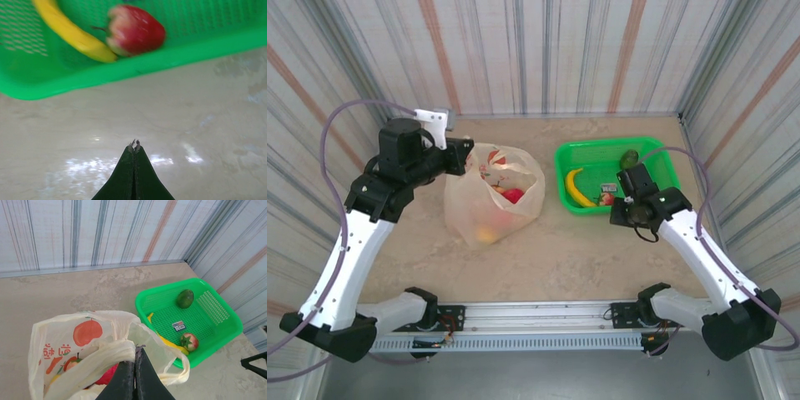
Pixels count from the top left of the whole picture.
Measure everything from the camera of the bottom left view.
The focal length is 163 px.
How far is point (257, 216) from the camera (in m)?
0.650
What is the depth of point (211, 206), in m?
0.710
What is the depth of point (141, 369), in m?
0.069
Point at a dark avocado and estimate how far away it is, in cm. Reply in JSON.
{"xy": [185, 298], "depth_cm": 63.0}
